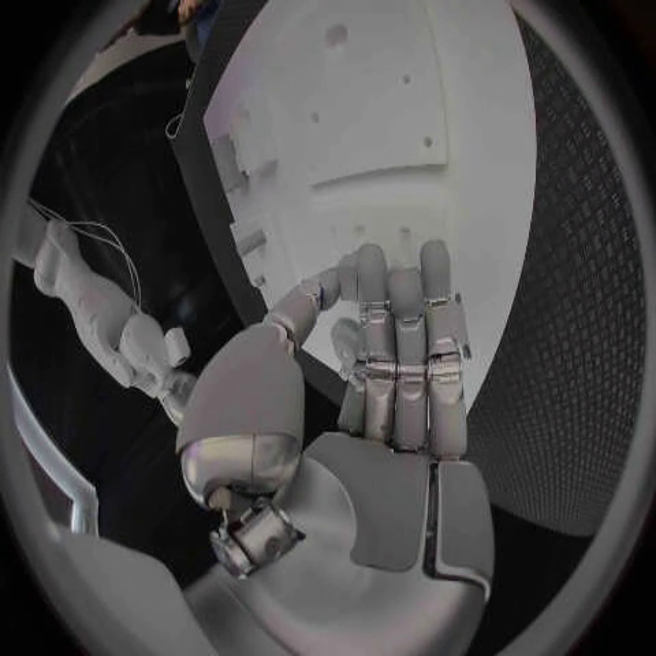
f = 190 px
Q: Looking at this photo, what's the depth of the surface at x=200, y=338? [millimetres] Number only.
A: 1070
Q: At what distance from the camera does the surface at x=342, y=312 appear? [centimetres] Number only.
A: 21.3
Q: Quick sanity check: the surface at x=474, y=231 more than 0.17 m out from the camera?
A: No.
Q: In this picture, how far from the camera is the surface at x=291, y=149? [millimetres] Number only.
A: 136
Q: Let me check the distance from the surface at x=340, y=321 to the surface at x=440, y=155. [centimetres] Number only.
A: 16.4
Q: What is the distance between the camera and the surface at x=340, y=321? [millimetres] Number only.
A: 214
